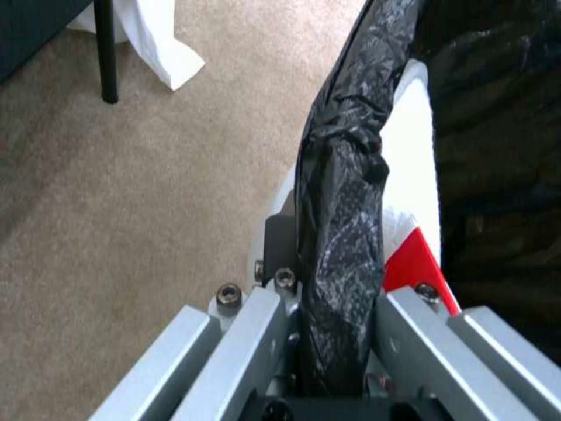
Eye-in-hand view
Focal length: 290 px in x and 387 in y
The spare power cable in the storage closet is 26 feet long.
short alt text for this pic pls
Gripper at a black plastic bin liner
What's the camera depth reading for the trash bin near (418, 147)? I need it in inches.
6.1 inches
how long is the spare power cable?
The spare power cable is 26 feet long.
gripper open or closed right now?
It's partly closed, with bunched black plastic between the jaws.
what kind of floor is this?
It's a beige carpeted floor.
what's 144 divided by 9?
144 divided by 9 is 16.
